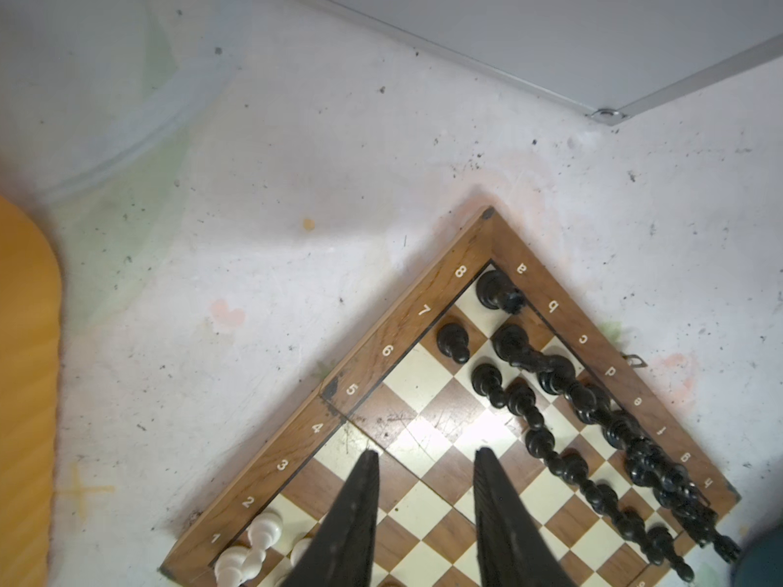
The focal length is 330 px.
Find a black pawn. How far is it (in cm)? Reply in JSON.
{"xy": [451, 337], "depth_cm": 15.9}
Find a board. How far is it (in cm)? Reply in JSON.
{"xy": [396, 402], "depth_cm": 16.6}
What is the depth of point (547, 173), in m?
0.172
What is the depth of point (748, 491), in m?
0.227
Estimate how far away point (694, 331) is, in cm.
19.9
